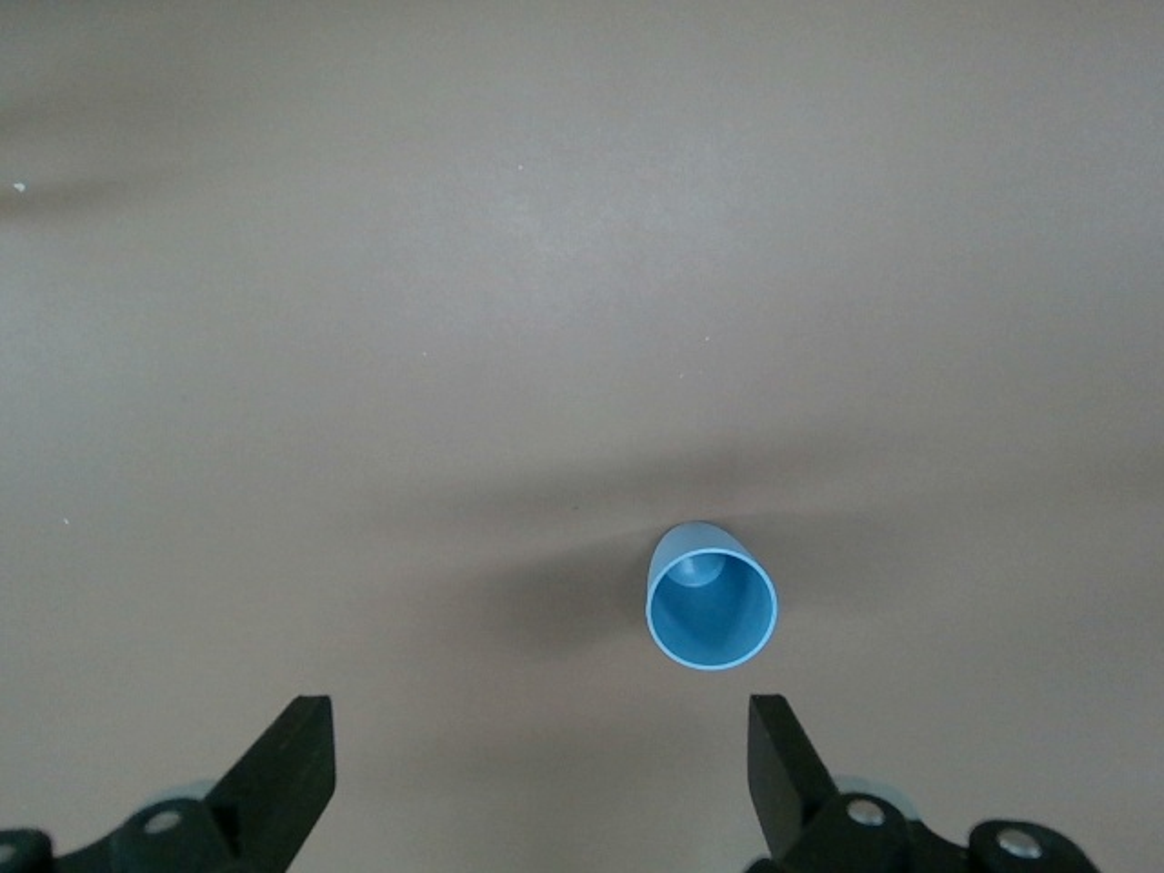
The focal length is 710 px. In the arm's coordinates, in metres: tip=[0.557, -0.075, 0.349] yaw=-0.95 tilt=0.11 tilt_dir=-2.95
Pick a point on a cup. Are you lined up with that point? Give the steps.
Cup: pixel (713, 601)
Spot straight below the gripper: (594, 440)
Offset right in the picture: about 0.084 m
Offset up in the picture: about -0.114 m
Picture right, in the arm's axes = (cos(yaw), sin(yaw)) = (cos(-0.95), sin(-0.95)) = (0.582, -0.813)
Picture up, in the arm's axes = (-sin(yaw), cos(yaw)) = (0.813, 0.582)
Move = offset right * picture right + offset up * picture up = 0.084 * (0.582, -0.813) + (-0.114) * (0.813, 0.582) = (-0.044, -0.135) m
Target = tip + move = (0.557, -0.075) + (-0.044, -0.135) = (0.513, -0.210) m
Length of the move = sqrt((-0.044)^2 + (-0.135)^2) = 0.142 m
Lined up (within 0.02 m)? 0.142 >= 0.02, so no
